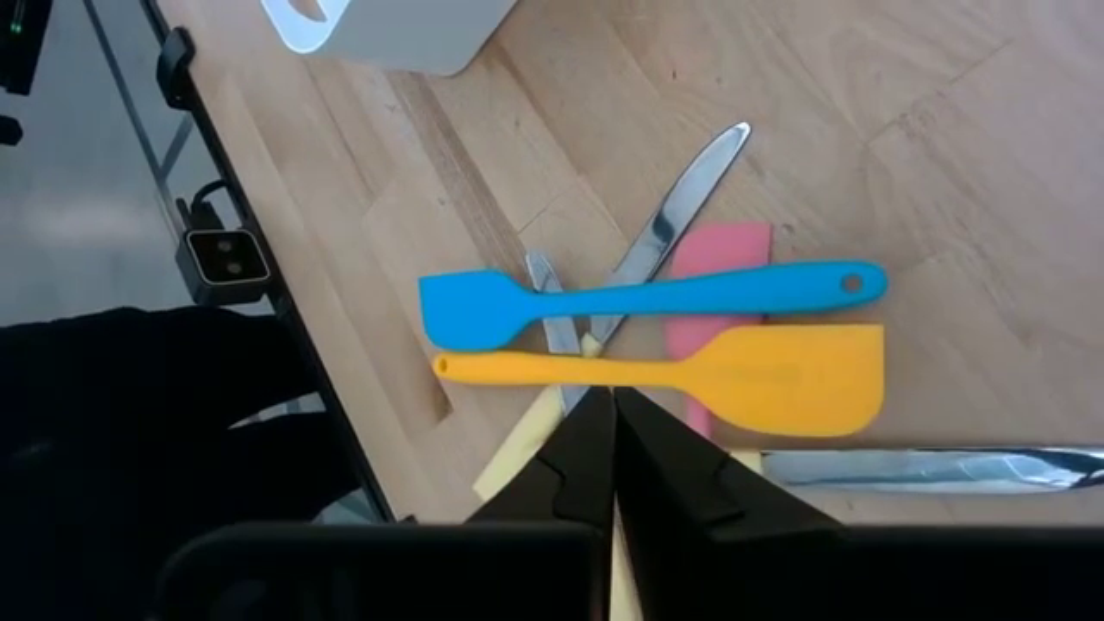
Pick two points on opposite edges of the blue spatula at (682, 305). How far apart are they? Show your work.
True size ≈ 20.5 cm
Edges: (422, 312), (875, 300)
Size in the image = √((875 − 422)² + (312 − 300)²) = 453 px
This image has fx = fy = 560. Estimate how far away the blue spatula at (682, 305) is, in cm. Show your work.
Depth = focal length × true size ÷ size in the image = 560 × 20.5 ÷ 453 = 25.3 cm
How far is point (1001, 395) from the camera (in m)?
0.19
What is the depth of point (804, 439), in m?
0.22
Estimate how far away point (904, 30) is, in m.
0.18
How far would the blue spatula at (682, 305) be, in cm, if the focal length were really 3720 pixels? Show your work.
Depth = focal length × true size ÷ size in the image = 3720 × 20.5 ÷ 453 = 168.3 cm
